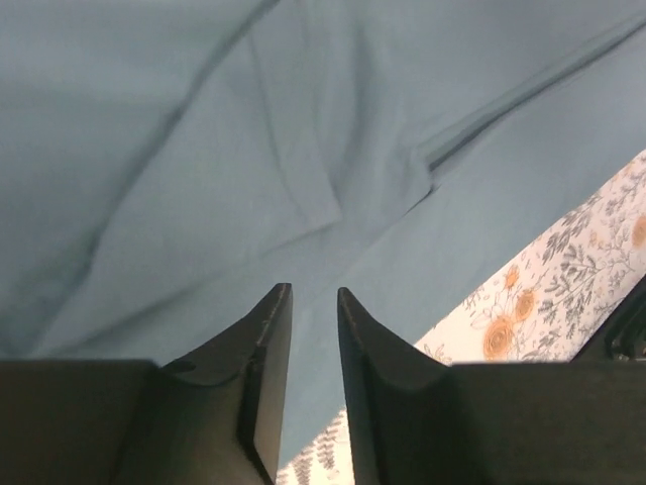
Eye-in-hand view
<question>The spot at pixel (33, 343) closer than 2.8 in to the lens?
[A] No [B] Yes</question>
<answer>[A] No</answer>
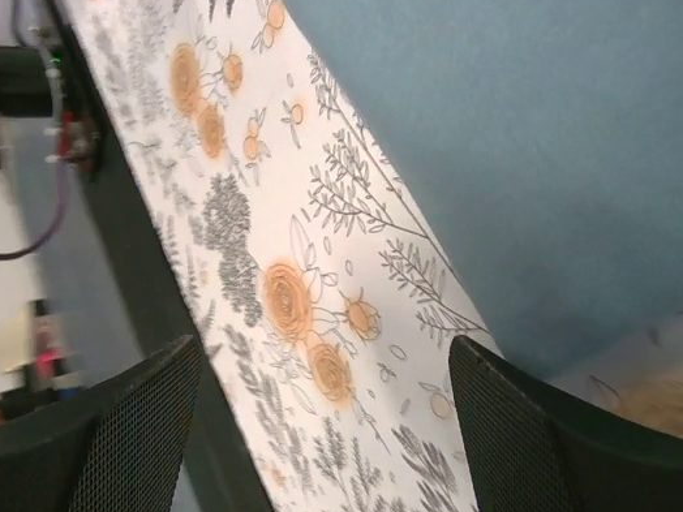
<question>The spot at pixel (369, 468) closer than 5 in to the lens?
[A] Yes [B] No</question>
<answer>[B] No</answer>
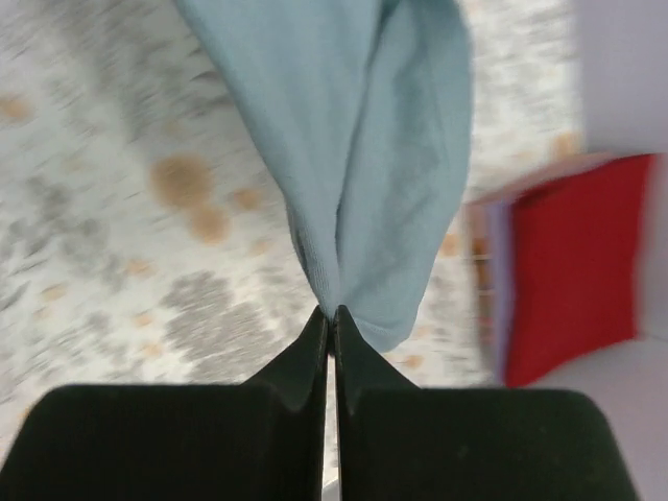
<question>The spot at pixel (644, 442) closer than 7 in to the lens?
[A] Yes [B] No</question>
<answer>[B] No</answer>
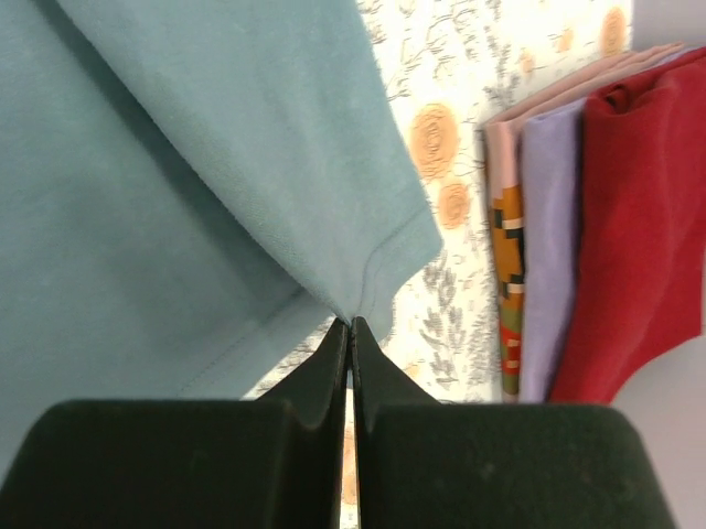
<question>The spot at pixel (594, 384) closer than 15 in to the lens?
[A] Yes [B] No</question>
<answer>[A] Yes</answer>
